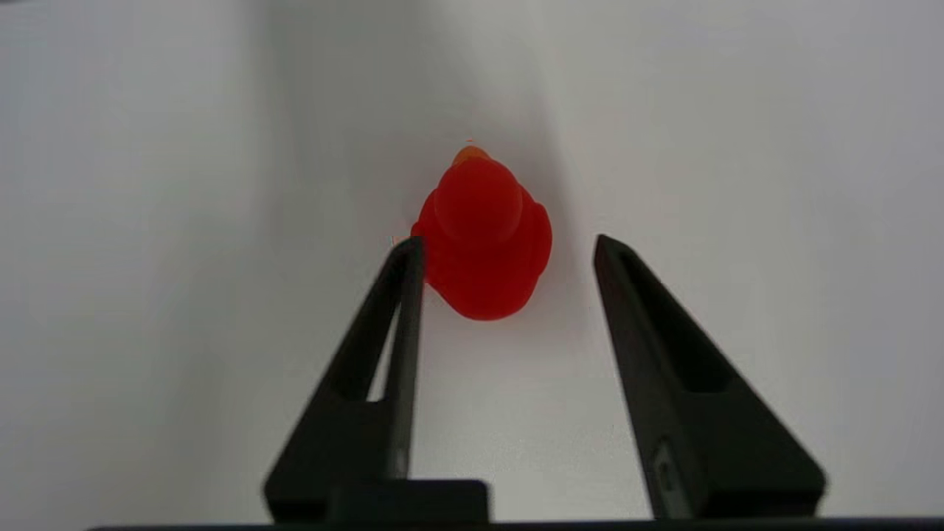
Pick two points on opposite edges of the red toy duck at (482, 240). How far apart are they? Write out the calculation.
Physical span ≈ 4.3 cm
Endpoints: (443, 299), (521, 185)
Span in the image = √((521 − 443)² + (299 − 185)²) = 138 px
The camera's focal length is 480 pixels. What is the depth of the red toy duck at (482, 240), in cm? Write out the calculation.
Distance from the camera = focal length × physical span / span in the image = 480 × 4.3 / 138 = 15.0 cm
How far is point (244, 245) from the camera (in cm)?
17.8
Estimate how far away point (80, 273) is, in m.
0.175
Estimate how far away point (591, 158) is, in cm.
18.6
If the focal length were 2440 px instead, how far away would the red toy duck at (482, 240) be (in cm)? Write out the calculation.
Distance from the camera = focal length × physical span / span in the image = 2440 × 4.3 / 138 = 76.0 cm
